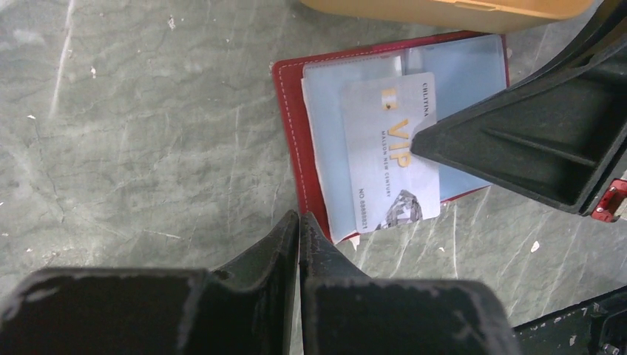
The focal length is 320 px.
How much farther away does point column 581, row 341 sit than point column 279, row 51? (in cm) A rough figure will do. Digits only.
16
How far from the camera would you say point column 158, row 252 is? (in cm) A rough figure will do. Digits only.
16
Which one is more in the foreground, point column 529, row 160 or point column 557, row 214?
point column 529, row 160
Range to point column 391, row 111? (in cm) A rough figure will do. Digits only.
18
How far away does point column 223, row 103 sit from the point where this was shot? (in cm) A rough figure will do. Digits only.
15
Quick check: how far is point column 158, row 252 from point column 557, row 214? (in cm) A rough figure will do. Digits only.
30
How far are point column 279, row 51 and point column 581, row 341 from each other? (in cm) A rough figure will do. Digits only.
40
